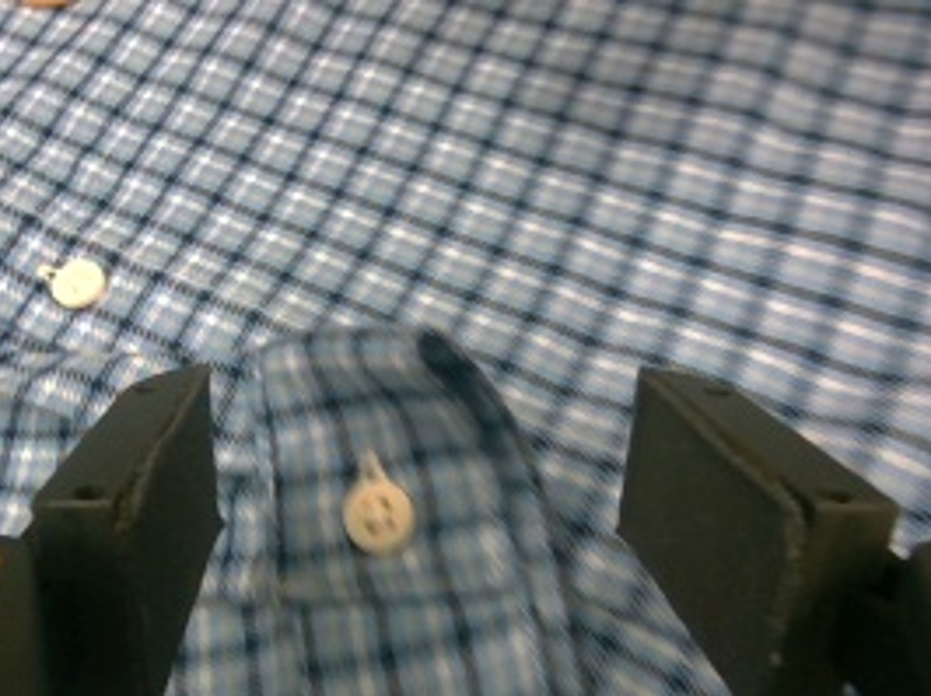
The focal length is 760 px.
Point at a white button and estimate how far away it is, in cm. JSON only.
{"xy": [376, 515], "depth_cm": 11.0}
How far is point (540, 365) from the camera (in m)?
0.126
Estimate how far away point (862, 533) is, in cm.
6.7
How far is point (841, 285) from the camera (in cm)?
12.4
